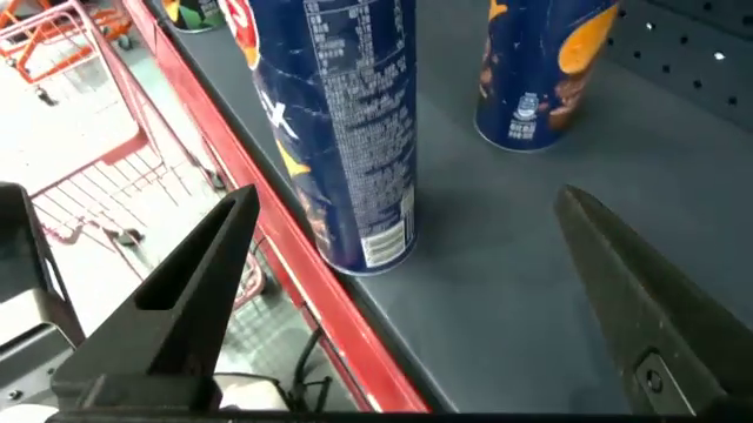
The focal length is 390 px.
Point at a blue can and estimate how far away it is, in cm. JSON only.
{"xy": [547, 33], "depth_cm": 20.2}
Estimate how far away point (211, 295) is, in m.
0.088
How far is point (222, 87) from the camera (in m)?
0.353
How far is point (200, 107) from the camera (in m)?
0.365
